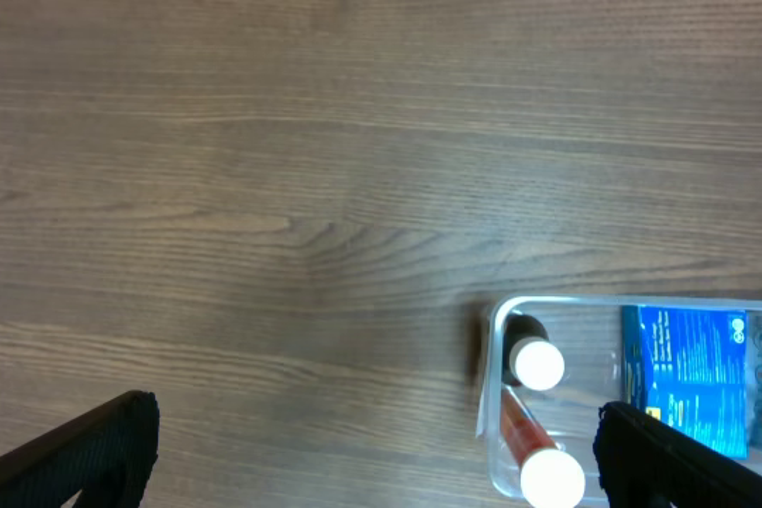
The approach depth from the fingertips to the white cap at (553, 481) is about 9.9 cm.
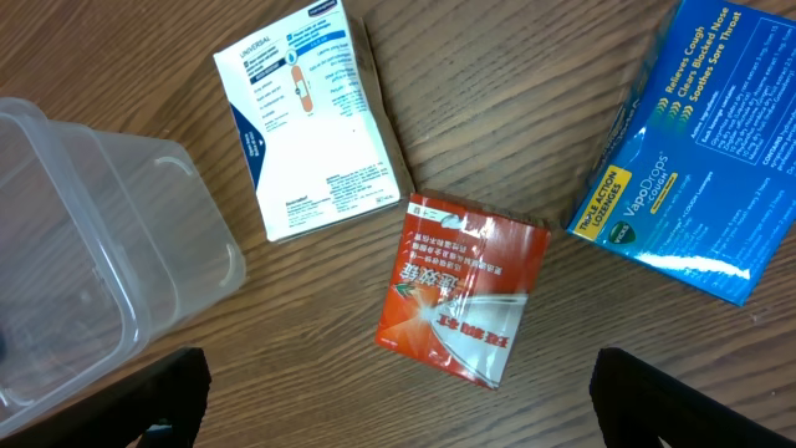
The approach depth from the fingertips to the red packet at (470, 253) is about 10.5 cm.
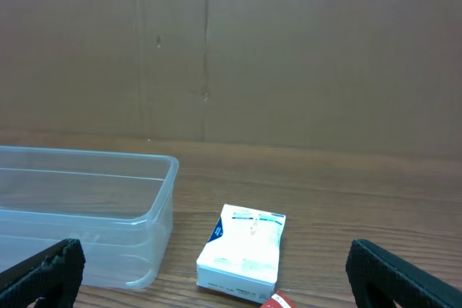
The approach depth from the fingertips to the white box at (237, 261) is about 13.9 cm.
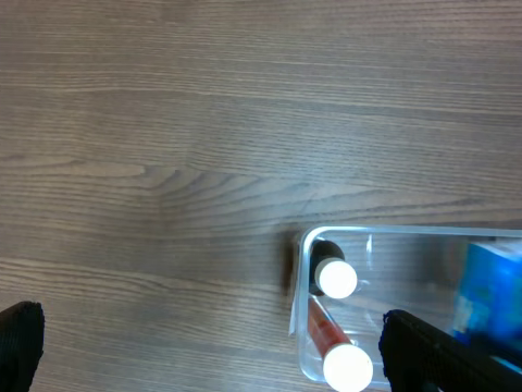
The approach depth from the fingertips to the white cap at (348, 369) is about 10.0 cm.
